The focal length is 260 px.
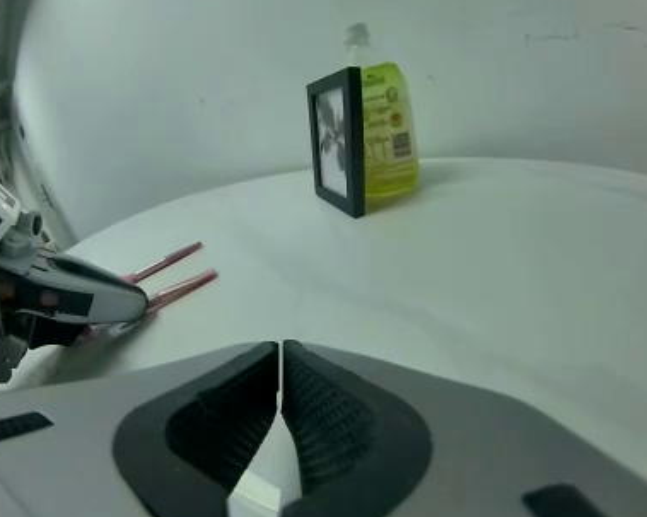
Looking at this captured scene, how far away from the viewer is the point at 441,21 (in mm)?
276

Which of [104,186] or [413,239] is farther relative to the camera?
[104,186]

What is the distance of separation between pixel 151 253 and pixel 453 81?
0.53 m

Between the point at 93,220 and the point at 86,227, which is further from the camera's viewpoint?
the point at 86,227

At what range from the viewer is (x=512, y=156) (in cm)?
35.4

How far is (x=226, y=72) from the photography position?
447 mm

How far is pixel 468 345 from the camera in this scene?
0.443 ft

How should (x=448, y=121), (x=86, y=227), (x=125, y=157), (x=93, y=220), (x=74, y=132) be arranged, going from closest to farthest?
(x=448, y=121)
(x=125, y=157)
(x=74, y=132)
(x=93, y=220)
(x=86, y=227)

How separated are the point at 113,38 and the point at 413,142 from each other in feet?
3.17

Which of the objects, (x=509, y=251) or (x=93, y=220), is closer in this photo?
(x=509, y=251)

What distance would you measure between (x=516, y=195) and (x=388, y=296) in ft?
0.65

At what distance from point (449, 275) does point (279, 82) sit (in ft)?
1.52

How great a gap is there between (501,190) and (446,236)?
116mm

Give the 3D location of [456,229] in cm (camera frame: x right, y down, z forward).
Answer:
(12.1, -2.3, 22.5)

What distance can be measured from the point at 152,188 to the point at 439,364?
1016 mm

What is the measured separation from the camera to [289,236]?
0.28 metres

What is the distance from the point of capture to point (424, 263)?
19.9cm

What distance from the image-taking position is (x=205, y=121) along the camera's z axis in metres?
0.55

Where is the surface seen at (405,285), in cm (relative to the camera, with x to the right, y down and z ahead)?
(5.8, 2.0, 18.5)

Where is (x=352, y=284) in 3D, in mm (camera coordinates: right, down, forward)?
(22, 20, 199)

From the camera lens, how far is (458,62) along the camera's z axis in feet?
1.00

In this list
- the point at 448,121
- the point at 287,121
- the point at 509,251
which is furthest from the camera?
the point at 287,121

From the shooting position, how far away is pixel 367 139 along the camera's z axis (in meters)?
0.26
